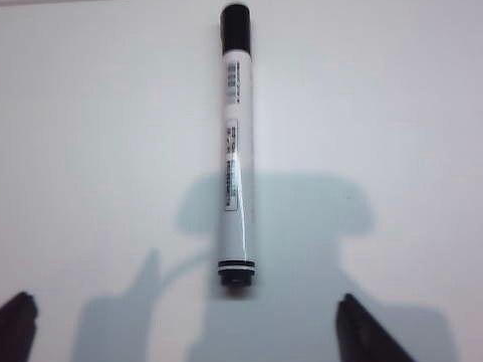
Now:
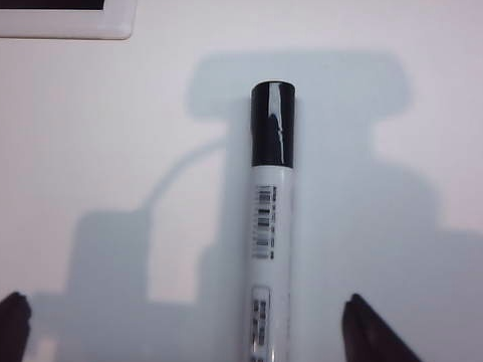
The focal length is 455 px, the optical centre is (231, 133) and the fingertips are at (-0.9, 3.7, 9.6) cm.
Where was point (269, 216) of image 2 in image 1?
[235, 79]
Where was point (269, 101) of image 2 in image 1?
[232, 14]
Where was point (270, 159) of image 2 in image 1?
[235, 46]
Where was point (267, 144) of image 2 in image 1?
[232, 38]
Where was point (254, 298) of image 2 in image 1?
[227, 128]
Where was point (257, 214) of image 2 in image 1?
[227, 79]
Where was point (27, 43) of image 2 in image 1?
[52, 6]
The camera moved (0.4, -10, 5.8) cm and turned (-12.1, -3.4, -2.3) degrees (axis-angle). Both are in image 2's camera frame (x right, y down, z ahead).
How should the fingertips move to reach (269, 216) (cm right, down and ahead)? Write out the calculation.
Match in image 1: (235, 79)
Lens distortion: small
Without the rotation = (235, 79) rotated by (12.1, 3.4, 2.3) degrees = (267, -22)
Shift in y = -22 - 216 = -238 px
Pixels from centre = -22 - 133 = -155 px
Depth = (focal length * move down - pixels from centre * move ahead) / shift = (455 * (-10) - (-155) * 5.8) / (-238) = (-4550 - (-899)) / (-238) = -3651 / (-238) = 15.3 cm
Right of the camera = (x - centre x) * depth / focal length = (269 - 231) * 15.3 / 455 = 1.3 cm
Down from the camera = (y - centre y) * depth / focal length = (216 - 133) * 15.3 / 455 = 2.8 cm
From the fingertips = (right, down, depth) - fingertips = (1.3, 2.8, 15.3) - (-0.9, 3.7, 9.6) = (2.2, -0.9, 5.7) cm
Would closing now pinch that exact spot? no
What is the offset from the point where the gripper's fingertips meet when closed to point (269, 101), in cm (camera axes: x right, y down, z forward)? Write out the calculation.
Match in image 1: (232, 14)
Lens distortion: small
Without the rotation = (232, 14) rotated by (12.1, 3.4, 2.3) degrees = (268, -96)
Shift in y = -96 - 101 = -197 px
Pixels from centre = -96 - 133 = -229 px
Depth = (focal length * move down - pixels from centre * move ahead) / shift = (455 * (-10) - (-229) * 5.8) / (-197) = (-4550 - (-1328.2)) / (-197) = -3221.8 / (-197) = 16.4 cm
Right of the camera = (x - centre x) * depth / focal length = (269 - 231) * 16.4 / 455 = 1.4 cm
Down from the camera = (y - centre y) * depth / focal length = (101 - 133) * 16.4 / 455 = -1.2 cm
From the fingertips = (right, down, depth) - fingertips = (1.4, -1.2, 16.4) - (-0.9, 3.7, 9.6) = (2.3, -4.9, 6.8) cm
Would closing now pinch that exact spot? no
